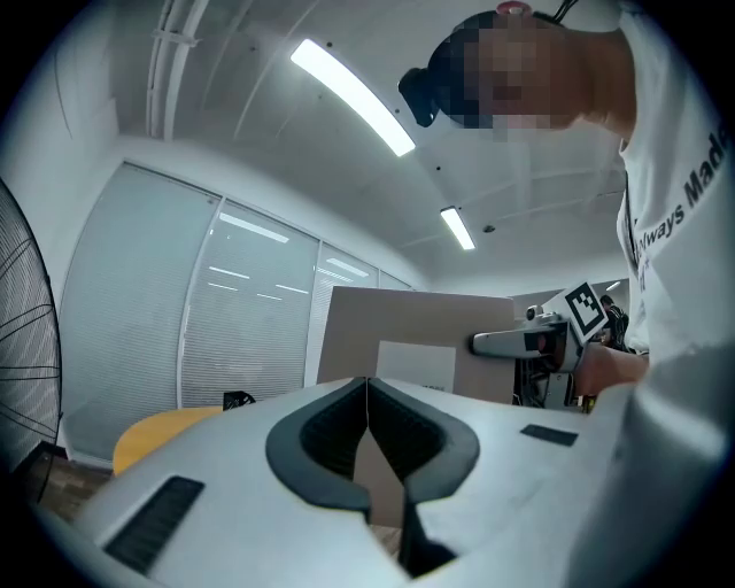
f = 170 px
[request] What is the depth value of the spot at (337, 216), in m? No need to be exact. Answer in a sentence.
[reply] I'd say 2.3 meters.
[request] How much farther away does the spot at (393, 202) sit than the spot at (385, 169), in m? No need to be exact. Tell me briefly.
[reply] Around 0.6 meters deeper.
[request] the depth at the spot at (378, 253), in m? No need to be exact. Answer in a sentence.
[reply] That's 2.9 meters.
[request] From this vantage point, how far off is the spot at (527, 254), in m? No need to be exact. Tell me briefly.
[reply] Maybe 3.2 meters.
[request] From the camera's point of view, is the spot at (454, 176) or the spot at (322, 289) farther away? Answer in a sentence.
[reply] That would be the spot at (454, 176).
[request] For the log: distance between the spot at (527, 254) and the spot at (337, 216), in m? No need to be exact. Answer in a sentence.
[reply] I get 4.2 meters.
